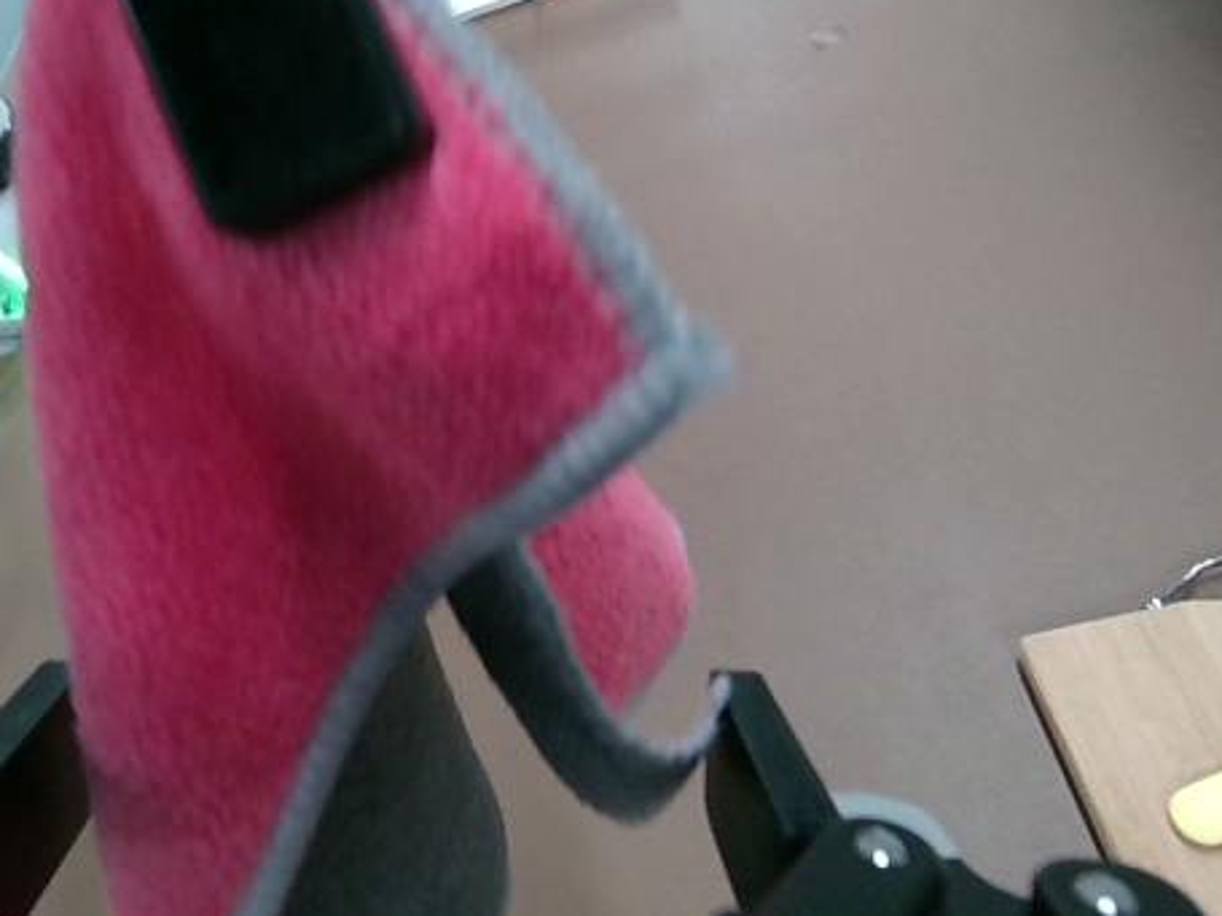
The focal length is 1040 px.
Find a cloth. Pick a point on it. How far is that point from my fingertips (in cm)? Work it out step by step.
Where the fingertips would meet: pixel (410, 691), depth ≈ 16.4 cm
Cloth: pixel (315, 428), depth ≈ 11.9 cm
Forward = object depth − fingertip depth = 11.9 − 16.4 = -4.5 cm
Right of the fingertips ≈ -0.8 cm
Down from the fingertips ≈ -4.7 cm
Distance = √(forward² + right² + down²) = √((-4.5)² + (-0.8)² + (-4.7)²) = 6.6 cm
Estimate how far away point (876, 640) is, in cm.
52.5
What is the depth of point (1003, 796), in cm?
46.4
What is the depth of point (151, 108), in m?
0.114
